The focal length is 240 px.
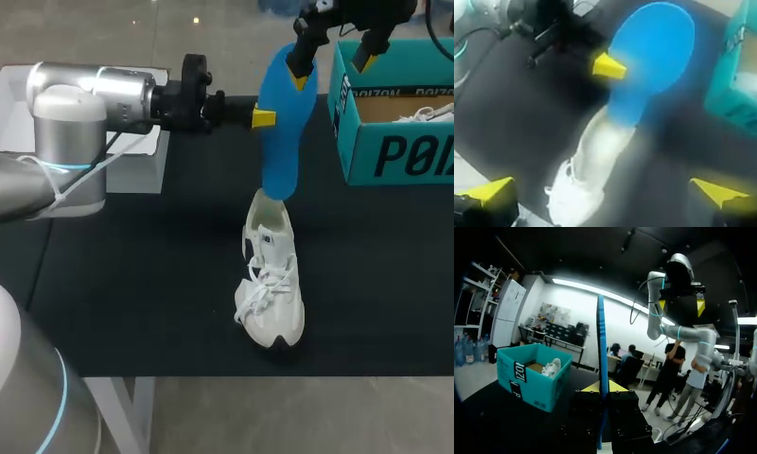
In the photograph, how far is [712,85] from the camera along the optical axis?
536 mm

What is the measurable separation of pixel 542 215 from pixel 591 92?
314mm

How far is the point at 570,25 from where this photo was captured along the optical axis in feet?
0.973

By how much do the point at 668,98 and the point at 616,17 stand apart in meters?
0.260

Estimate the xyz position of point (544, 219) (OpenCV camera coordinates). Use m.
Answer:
(-0.141, 0.249, 0.509)

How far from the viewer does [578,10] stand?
0.563 m

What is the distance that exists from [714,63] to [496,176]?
0.624 metres

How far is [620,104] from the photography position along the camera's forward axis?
0.360 meters

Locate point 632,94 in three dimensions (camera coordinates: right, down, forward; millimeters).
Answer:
(37, -25, 323)

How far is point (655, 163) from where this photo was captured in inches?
20.72

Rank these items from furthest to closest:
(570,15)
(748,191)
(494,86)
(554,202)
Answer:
(494,86) > (748,191) > (554,202) > (570,15)

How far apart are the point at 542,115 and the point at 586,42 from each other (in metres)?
0.301

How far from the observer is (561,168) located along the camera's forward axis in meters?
0.524

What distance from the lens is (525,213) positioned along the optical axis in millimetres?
1099

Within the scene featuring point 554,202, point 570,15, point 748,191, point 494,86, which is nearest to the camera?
point 570,15

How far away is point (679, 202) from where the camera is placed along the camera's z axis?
0.503m

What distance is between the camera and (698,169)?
517 mm

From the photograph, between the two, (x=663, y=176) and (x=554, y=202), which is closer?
(x=554, y=202)

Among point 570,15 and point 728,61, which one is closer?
point 570,15

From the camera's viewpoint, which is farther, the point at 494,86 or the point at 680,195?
the point at 494,86

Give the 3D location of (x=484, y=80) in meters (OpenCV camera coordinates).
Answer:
(-0.333, -0.087, 0.595)

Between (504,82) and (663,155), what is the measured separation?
0.437 metres

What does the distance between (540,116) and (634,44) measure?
0.368 metres
